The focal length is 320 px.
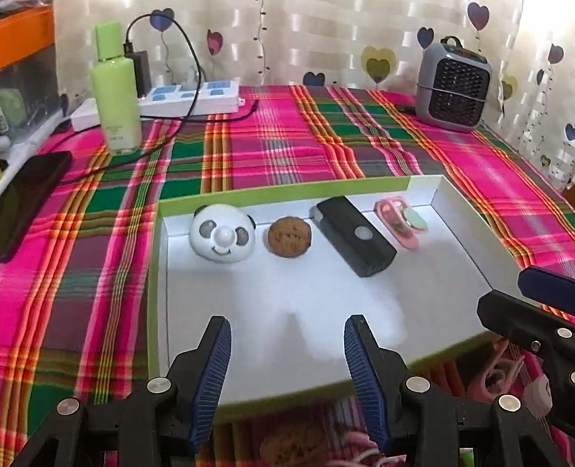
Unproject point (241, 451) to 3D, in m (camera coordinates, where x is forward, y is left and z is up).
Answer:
(0.131, 0.023, -0.109)

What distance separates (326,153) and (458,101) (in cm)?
24.7

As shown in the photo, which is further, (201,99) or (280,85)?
(280,85)

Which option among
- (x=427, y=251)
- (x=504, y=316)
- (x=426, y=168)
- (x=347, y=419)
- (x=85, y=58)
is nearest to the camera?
(x=504, y=316)

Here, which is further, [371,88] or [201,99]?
[371,88]

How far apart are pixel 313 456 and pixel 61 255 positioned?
235 millimetres

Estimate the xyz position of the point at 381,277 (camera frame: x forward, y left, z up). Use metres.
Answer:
(0.216, -0.067, -0.031)

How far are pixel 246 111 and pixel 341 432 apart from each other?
0.39m

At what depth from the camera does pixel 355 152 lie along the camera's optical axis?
1.122 ft

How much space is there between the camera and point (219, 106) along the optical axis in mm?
396

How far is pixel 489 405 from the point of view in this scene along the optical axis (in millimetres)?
63

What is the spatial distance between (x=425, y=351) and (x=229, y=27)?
53.6cm

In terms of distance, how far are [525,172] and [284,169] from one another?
1.199ft

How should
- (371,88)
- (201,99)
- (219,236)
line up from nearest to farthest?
(219,236) → (201,99) → (371,88)

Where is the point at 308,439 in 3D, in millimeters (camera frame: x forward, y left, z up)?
(118, -9, -90)

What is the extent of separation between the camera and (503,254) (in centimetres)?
19.7

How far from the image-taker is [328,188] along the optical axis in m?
0.24

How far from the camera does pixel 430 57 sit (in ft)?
1.22

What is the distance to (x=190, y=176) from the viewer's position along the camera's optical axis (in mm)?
291

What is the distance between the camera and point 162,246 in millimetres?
203

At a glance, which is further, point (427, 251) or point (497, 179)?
point (497, 179)

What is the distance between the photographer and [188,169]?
0.30 metres
